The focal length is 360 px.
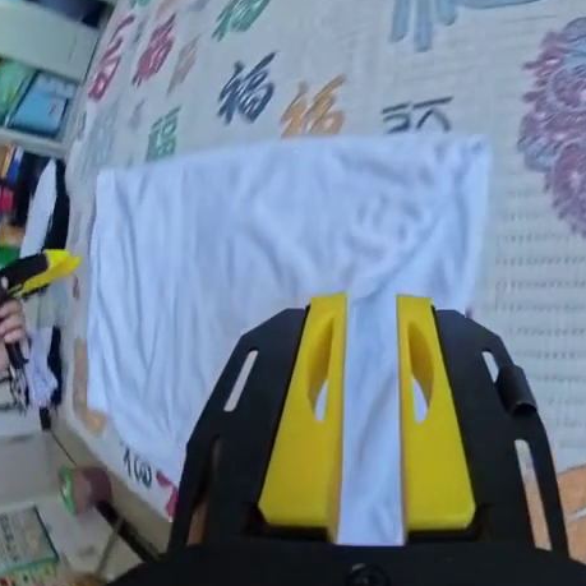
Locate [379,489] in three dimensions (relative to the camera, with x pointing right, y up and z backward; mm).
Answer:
(59, -146, -236)

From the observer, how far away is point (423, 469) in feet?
0.20

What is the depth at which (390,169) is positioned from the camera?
0.24 meters

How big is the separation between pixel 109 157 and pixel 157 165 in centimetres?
23.7

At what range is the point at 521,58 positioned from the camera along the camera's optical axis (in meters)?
0.18

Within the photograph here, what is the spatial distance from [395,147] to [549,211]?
0.391ft

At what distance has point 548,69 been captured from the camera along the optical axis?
0.560ft

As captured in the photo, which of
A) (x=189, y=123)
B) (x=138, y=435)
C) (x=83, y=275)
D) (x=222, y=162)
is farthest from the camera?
(x=83, y=275)

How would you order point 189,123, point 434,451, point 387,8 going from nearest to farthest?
point 434,451
point 387,8
point 189,123

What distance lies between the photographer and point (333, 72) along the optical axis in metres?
0.28

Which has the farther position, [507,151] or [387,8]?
[387,8]

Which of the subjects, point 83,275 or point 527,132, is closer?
point 527,132

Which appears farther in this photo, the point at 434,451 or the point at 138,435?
the point at 138,435

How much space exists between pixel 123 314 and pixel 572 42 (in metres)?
0.60

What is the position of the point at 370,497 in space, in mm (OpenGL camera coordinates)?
(53, -155, -241)

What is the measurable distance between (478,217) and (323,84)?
0.613 ft

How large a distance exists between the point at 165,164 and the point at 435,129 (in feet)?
1.19

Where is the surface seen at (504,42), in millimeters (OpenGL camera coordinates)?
(139, 184, -190)

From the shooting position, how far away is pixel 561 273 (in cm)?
16.9

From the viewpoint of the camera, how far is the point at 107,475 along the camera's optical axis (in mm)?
1868

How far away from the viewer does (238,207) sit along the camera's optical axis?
0.35m

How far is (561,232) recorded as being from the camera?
0.17 m

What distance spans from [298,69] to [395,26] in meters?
0.10
